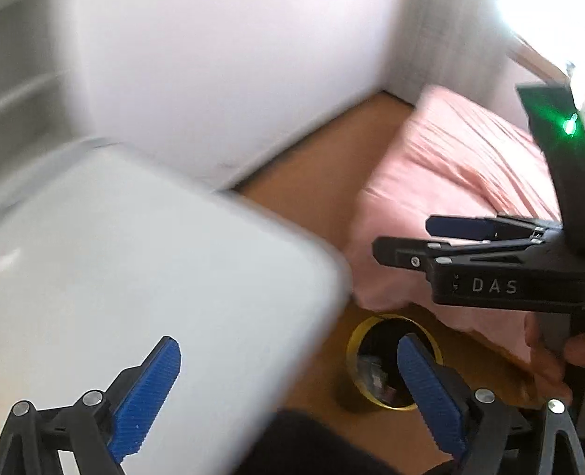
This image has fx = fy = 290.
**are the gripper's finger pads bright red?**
No, the pads are blue.

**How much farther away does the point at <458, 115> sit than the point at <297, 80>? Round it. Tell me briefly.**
About 0.20m.

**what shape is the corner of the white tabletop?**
It's rounded.

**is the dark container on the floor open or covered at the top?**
It's open at the top.

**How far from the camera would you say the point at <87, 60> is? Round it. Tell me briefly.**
Around 0.39m.

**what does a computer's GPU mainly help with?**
Graphics and parallel computation

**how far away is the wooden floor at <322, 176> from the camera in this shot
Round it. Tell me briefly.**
Looks like 1.40m.

